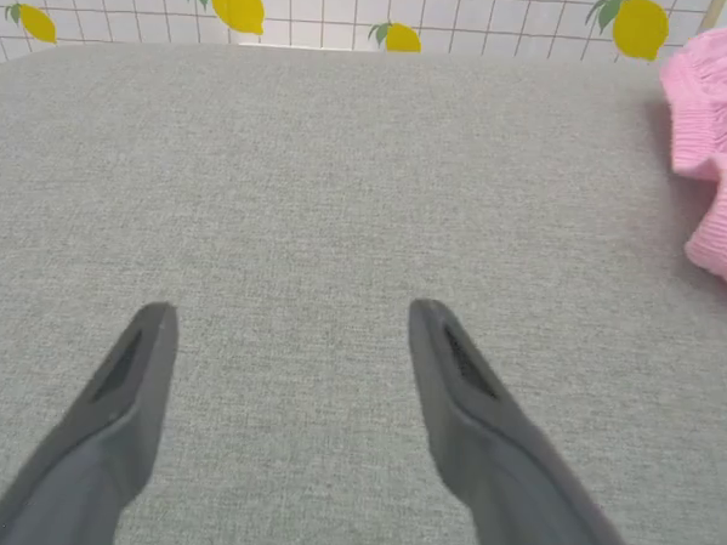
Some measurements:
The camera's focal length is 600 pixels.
- please estimate depth for point (240, 129)
- The camera is 0.330 m from point (240, 129).
- please estimate depth for point (465, 208)
- The camera is 0.287 m from point (465, 208).
- please estimate depth for point (520, 61)
- The camera is 0.434 m from point (520, 61).
